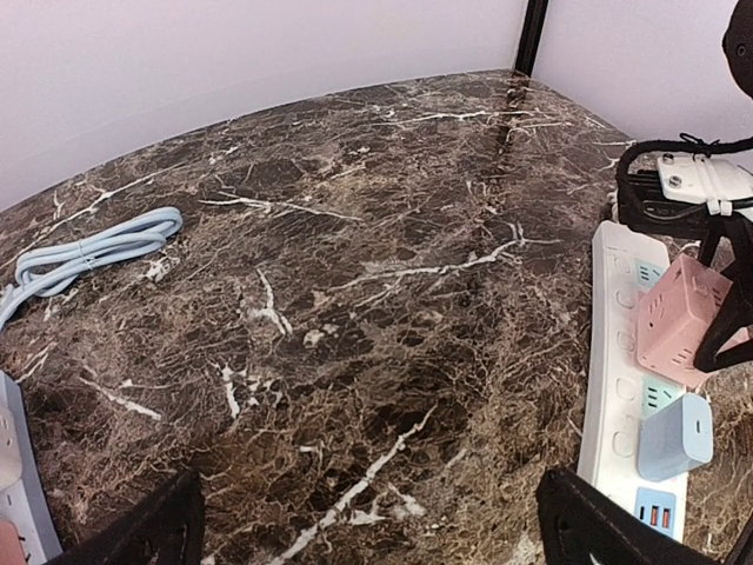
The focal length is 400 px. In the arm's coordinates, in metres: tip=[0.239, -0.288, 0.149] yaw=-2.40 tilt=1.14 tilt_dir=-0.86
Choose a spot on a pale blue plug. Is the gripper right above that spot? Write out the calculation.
Pale blue plug: pixel (675, 441)
Where the gripper would land: (359, 542)
Error right in the image ≈ 0.175 m
Error up in the image ≈ 0.023 m
Image right, in the arm's axes = (cos(yaw), sin(yaw)) = (cos(-2.40), sin(-2.40)) = (-0.737, -0.675)
Image up, in the arm's axes = (-sin(yaw), cos(yaw)) = (0.675, -0.737)
Move = error right · image right + error up · image up = 0.175 · (-0.737, -0.675) + 0.023 · (0.675, -0.737) = (-0.113, -0.135) m
Goal = tip + move = (0.239, -0.288) + (-0.113, -0.135) = (0.126, -0.423) m
Distance to move = √((-0.113)² + (-0.135)²) = 0.176 m
Lined up (within 0.02 m)? 0.176 ≥ 0.02, so no
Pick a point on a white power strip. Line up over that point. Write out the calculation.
White power strip: pixel (631, 259)
Where the gripper would land: (359, 542)
Error right in the image ≈ 0.240 m
Error up in the image ≈ 0.199 m
Image right, in the arm's axes = (cos(yaw), sin(yaw)) = (cos(-2.40), sin(-2.40)) = (-0.737, -0.675)
Image up, in the arm's axes = (-sin(yaw), cos(yaw)) = (0.675, -0.737)
Move = error right · image right + error up · image up = 0.240 · (-0.737, -0.675) + 0.199 · (0.675, -0.737) = (-0.043, -0.309) m
Goal = tip + move = (0.239, -0.288) + (-0.043, -0.309) = (0.196, -0.597) m
Distance to move = √((-0.043)² + (-0.309)²) = 0.312 m
Lined up before the move (within 0.02 m)? 0.312 ≥ 0.02, so no
